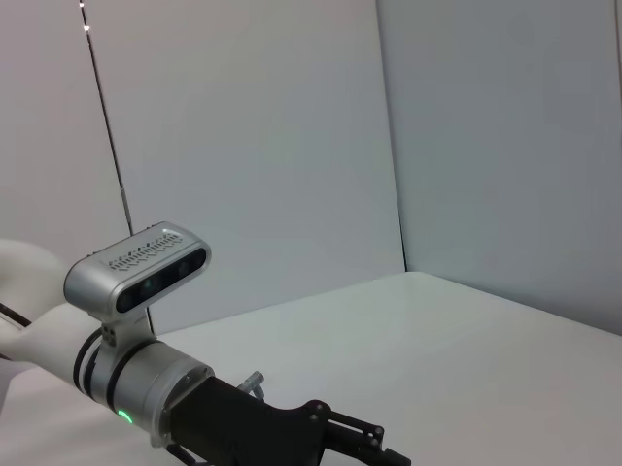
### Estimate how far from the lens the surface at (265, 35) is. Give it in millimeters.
813 mm

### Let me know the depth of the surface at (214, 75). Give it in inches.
31.2 in

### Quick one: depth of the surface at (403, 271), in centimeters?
95.2 cm

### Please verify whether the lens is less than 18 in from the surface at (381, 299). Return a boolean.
False

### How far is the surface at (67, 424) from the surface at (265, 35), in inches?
21.4 in

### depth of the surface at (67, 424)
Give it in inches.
22.5 in

